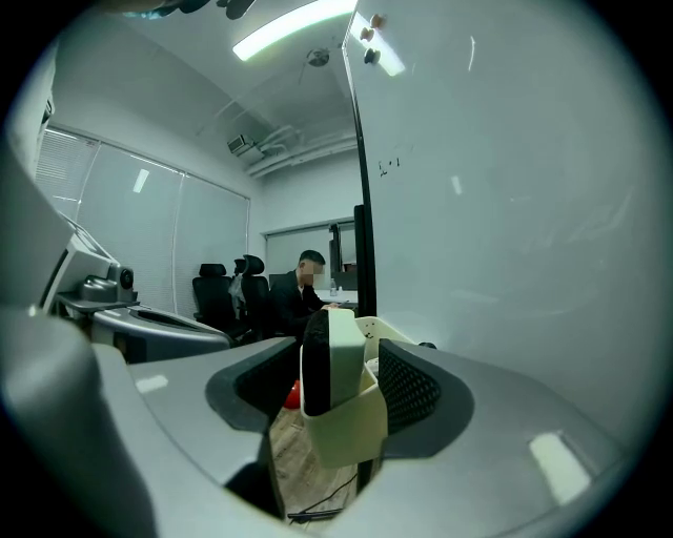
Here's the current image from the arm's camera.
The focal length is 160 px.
(1) Find which of the surface at (396, 271) and the eraser at (328, 361) lies farther from the camera. Use a full sentence.
Solution: For the surface at (396, 271) versus the eraser at (328, 361), the deeper object is the surface at (396, 271).
(2) Does the surface at (257, 292) appear closer to the camera than the surface at (258, 236) in this picture? Write 1 for yes and 0 for no.
Solution: 1
(3) Which would the camera see as farther away: the surface at (310, 213) or the surface at (280, 306)? Use a full sentence.
Solution: When the surface at (310, 213) and the surface at (280, 306) are compared by camera distance, the farther is the surface at (310, 213).
(4) What distance separates the surface at (280, 306) from the eraser at (328, 361) in m? Use a full sentence.
Solution: The distance from the surface at (280, 306) to the eraser at (328, 361) is 1.05 m.
(5) For this image, determine the depth of the surface at (320, 147). I need it in m. Use a full sentence.
Solution: Relative to the camera, the surface at (320, 147) sits at a depth of 1.95 m.
(6) Distance of the surface at (396, 271) relative to the surface at (258, 236) in m? Use a full sentence.
Solution: The real-world distance between the surface at (258, 236) and the surface at (396, 271) is approximately 2.92 m.
(7) What's the distance to the surface at (258, 131) from the camera position in m? Use a full sentence.
Solution: In camera coordinates, the surface at (258, 131) has a depth of 2.00 m.
